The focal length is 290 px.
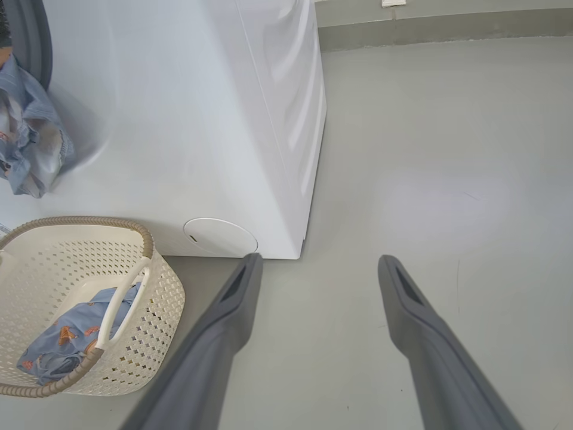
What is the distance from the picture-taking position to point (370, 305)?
388 mm

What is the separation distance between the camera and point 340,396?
1.095 feet

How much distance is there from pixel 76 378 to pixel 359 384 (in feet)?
0.95

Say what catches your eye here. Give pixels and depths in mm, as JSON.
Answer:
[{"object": "wall skirting", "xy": [466, 24], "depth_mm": 709}, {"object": "basket", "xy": [162, 298], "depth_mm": 386}]

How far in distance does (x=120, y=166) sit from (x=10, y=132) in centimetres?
9.8

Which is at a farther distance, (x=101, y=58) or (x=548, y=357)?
(x=548, y=357)

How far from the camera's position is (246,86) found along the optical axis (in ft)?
0.80

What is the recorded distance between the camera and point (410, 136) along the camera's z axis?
56.5 centimetres

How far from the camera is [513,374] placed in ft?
0.99

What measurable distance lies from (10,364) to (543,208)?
80.4 centimetres

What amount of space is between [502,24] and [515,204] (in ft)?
1.91

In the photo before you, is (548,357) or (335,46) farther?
(335,46)

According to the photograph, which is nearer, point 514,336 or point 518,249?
point 514,336

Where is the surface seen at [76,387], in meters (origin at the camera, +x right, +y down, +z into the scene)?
(-0.200, 0.164, 0.285)

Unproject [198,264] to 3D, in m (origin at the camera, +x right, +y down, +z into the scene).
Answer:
(-0.144, 0.083, 0.498)

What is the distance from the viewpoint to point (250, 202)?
0.34 m

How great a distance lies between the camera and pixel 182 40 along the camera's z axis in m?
0.20

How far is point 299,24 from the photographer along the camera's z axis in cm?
39.7
